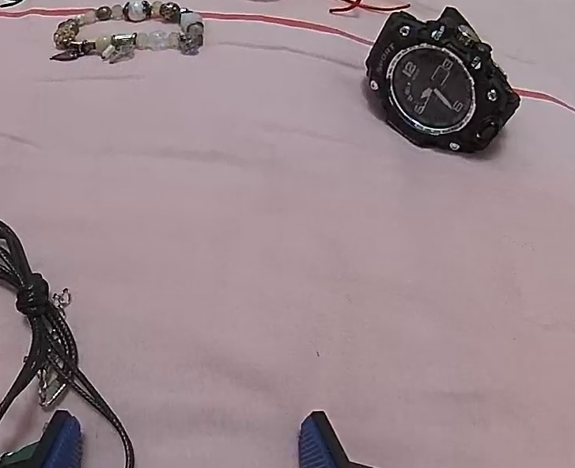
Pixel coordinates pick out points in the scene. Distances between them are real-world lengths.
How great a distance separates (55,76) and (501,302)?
201 millimetres

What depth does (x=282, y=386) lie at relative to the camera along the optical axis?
12.1cm

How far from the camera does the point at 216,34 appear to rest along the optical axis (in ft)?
0.74

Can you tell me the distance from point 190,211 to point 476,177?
0.373 ft

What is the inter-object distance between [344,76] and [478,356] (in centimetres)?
13.7

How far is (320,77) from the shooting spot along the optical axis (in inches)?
8.37

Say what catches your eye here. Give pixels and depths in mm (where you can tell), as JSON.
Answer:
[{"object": "beaded bracelet", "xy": [127, 32]}, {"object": "black cord necklace", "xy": [37, 319]}, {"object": "black watch", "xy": [440, 83], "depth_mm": 187}]

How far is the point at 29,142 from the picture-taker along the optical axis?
0.544ft

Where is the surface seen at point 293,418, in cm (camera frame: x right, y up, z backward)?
(0.2, -4.6, -11.6)

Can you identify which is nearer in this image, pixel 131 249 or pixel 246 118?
pixel 131 249

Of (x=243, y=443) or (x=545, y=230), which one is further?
(x=545, y=230)

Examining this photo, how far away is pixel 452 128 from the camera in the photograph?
191 millimetres

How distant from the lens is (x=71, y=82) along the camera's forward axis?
7.57 inches

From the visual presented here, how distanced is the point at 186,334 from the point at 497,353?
93 millimetres

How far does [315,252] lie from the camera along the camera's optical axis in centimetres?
14.9

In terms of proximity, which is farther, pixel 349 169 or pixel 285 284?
pixel 349 169

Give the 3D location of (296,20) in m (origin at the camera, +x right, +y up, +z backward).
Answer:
(0.009, 0.114, -0.244)

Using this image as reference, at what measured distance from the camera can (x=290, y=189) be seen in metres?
0.17
